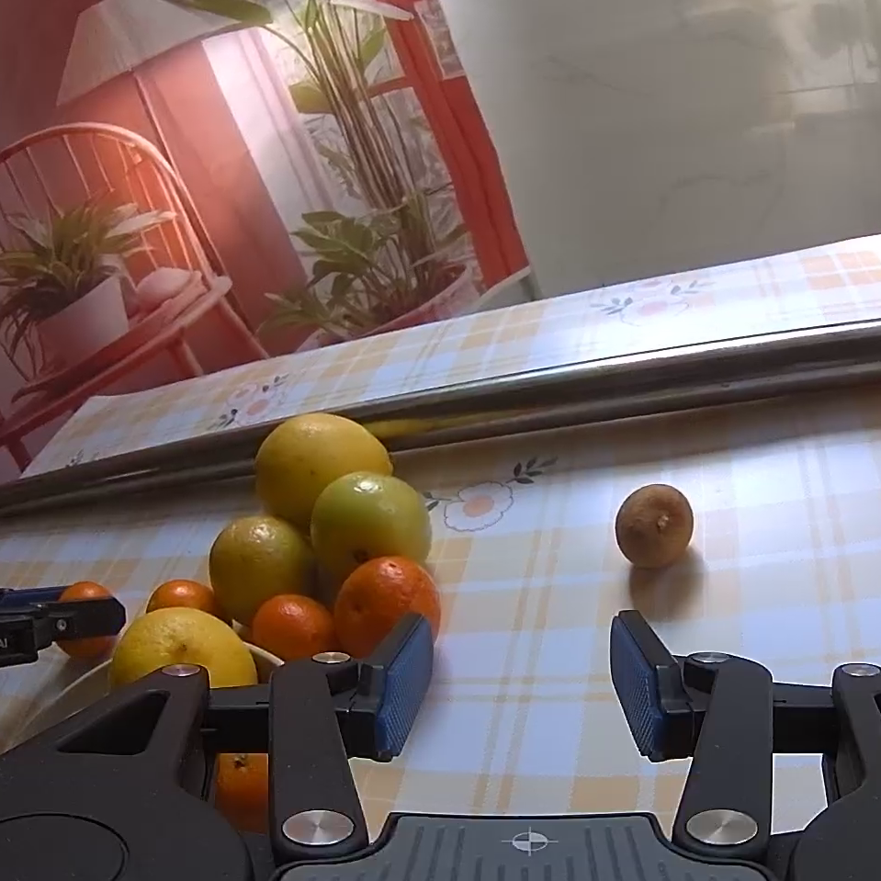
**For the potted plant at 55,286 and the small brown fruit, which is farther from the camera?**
The potted plant.

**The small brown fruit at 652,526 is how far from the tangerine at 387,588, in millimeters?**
90 mm.

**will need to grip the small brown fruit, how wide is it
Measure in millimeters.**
27 mm.

